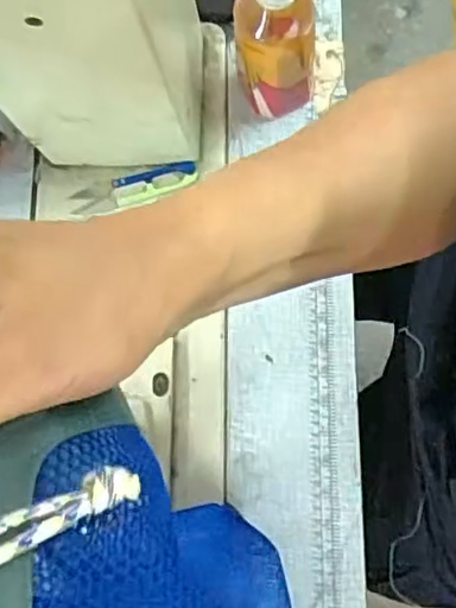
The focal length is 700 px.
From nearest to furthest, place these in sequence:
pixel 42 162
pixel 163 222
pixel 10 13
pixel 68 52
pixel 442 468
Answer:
pixel 163 222, pixel 10 13, pixel 68 52, pixel 442 468, pixel 42 162

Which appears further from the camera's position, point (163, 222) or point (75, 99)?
point (75, 99)

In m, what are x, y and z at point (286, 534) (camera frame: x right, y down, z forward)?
(0.052, 0.191, 0.613)

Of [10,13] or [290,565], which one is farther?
[290,565]

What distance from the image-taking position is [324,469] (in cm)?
62.1

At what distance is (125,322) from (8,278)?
3.6 centimetres

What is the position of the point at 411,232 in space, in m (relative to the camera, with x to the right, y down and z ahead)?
(0.089, -0.035, 0.331)

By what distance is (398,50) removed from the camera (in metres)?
1.449

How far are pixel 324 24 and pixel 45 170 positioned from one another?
30.9cm

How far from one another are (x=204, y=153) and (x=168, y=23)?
12.6 cm

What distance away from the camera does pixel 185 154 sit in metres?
0.643

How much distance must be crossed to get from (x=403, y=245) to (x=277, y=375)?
0.313 metres

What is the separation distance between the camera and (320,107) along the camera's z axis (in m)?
0.669

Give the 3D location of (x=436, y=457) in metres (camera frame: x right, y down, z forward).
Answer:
(0.180, 0.130, 0.604)

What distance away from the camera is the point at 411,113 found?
301 mm

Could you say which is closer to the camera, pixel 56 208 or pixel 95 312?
pixel 95 312

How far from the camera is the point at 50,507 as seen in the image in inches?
8.02

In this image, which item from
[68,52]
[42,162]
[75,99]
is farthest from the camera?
[42,162]

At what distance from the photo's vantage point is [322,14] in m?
0.674

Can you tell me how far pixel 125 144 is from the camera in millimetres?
621

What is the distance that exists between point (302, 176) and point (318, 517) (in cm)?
41.3

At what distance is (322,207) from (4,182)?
1.557ft

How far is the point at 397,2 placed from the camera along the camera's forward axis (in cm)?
150.9
